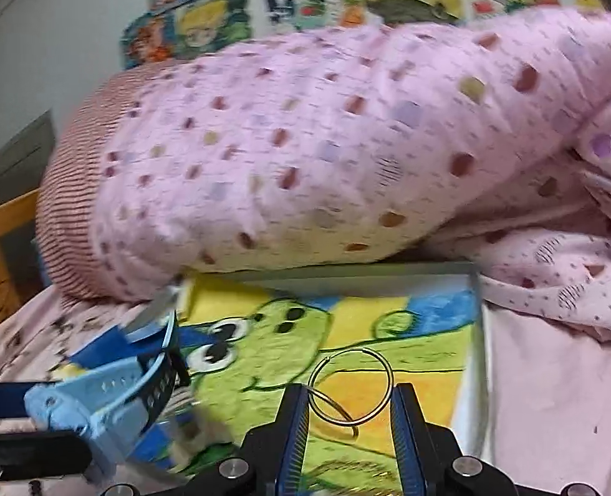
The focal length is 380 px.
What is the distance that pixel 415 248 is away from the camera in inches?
13.77

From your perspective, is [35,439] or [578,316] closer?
[35,439]

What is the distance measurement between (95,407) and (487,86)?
282 millimetres

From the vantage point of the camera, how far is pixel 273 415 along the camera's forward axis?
254 millimetres

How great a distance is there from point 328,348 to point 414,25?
0.371 metres

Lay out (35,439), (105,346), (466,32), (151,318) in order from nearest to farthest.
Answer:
(35,439) < (466,32) < (105,346) < (151,318)

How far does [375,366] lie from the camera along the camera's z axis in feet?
0.901

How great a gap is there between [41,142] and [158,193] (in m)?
1.413

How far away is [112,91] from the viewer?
0.560 metres

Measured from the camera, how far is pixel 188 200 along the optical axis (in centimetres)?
36.1

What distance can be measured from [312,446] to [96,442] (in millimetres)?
143

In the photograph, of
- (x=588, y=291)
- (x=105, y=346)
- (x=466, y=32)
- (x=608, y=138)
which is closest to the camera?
(x=608, y=138)

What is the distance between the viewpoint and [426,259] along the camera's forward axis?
0.347 metres

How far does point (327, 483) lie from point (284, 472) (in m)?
0.143

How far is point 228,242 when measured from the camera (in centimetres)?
35.0

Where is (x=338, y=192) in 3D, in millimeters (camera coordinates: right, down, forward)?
(24, -41, 285)

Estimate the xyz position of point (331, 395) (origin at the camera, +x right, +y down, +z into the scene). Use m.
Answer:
(0.018, 0.105, 0.258)

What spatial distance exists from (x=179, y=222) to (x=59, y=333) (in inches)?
12.08

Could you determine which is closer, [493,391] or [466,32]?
[493,391]

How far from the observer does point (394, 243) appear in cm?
31.2

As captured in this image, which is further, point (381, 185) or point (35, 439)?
point (381, 185)

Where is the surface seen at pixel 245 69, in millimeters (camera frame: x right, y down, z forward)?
(-75, -214, 421)

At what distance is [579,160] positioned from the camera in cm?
23.6
